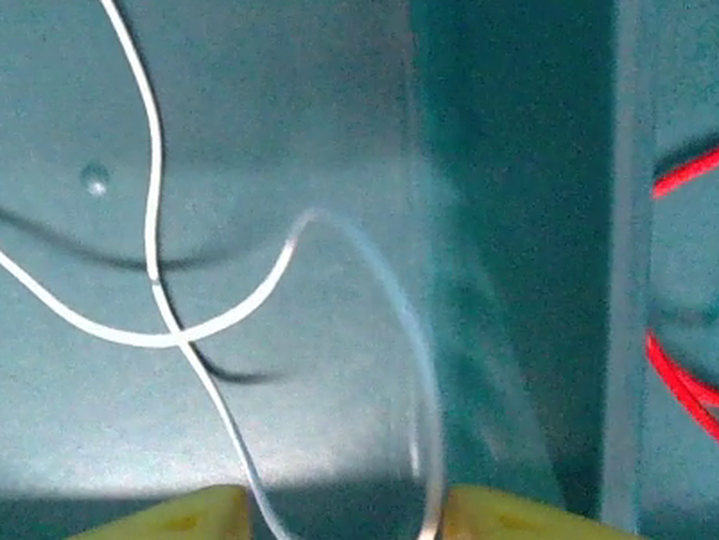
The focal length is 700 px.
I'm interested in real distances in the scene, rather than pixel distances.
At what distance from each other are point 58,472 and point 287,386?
0.054m

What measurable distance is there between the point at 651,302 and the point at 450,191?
0.058 metres

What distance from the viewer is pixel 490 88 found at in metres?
0.117

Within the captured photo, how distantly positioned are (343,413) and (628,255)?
84mm

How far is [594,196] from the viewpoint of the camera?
87 millimetres

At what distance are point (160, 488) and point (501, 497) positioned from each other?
0.095m

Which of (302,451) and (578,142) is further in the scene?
(302,451)

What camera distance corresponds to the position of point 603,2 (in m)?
0.081

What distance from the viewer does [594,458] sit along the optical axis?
0.093 m

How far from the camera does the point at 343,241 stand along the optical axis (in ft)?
0.477

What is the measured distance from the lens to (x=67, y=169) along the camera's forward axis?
0.138 m

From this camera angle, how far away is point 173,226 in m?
0.142

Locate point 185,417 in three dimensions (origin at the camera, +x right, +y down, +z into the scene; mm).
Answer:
(-38, 32, 151)

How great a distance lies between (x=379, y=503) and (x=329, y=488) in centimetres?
1.2

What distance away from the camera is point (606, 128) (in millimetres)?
83

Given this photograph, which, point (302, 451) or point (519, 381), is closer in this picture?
point (519, 381)

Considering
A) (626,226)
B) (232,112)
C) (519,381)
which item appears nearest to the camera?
(626,226)

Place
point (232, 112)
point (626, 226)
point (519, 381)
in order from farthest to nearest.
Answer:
point (232, 112) → point (519, 381) → point (626, 226)

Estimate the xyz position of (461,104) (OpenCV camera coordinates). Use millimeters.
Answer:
(19, -31, 132)

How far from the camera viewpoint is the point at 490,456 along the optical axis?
13.4 cm

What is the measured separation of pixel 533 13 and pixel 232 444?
0.349 ft

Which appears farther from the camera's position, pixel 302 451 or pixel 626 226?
pixel 302 451

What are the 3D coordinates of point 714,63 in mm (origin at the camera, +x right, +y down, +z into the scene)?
(76, -44, 151)
